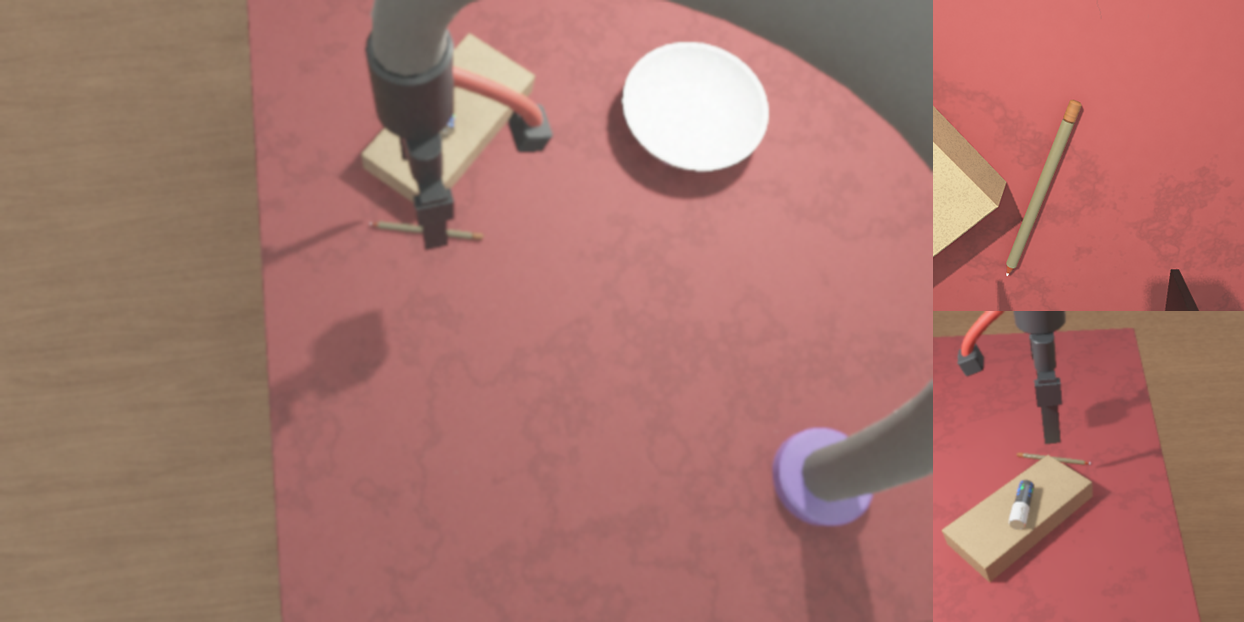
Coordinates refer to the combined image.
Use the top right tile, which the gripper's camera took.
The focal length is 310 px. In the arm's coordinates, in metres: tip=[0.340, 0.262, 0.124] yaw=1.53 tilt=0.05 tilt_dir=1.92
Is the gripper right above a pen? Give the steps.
Pen: at (1044, 183)
Spot straight below the gripper: (1042, 199)
Offset right in the picture ≈ 0.001 m
Offset up in the picture ≈ 0.010 m
Picture right, in the arm's axes = (cos(yaw), sin(yaw)) = (cos(1.53), sin(1.53)) = (0.041, 0.999)
Picture up, in the arm's axes = (-sin(yaw), cos(yaw)) = (-0.999, 0.041)
Move = offset right * picture right + offset up * picture up = 0.001 * (0.041, 0.999) + 0.010 * (-0.999, 0.041) = (-0.010, 0.001) m
New position = tip + move = (0.340, 0.262) + (-0.010, 0.001) = (0.330, 0.263) m
Distance to move = sqrt((-0.010)^2 + 0.001^2) = 0.010 m
Lined up (within 0.02 m)? 0.010 < 0.02, so yes
